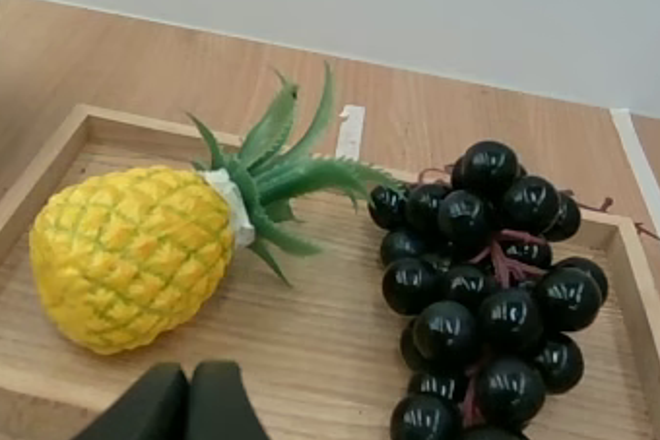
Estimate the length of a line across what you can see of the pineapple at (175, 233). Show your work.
Physical span ~ 11.0 cm
Edges: (43, 305), (316, 157)
Apparent span = sqrt((316 - 43)**2 + (305 - 157)**2) = 311 px
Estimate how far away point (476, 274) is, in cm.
26.1
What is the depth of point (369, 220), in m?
0.338
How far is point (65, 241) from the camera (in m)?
0.227
